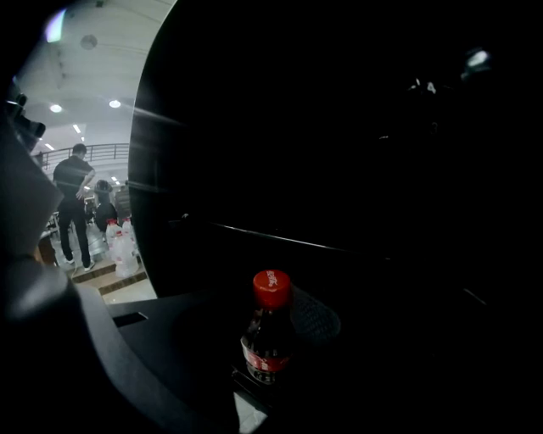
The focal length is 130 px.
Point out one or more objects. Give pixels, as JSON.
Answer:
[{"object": "red-capped cola bottle", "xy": [265, 332]}]

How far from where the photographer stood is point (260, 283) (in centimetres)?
9.5
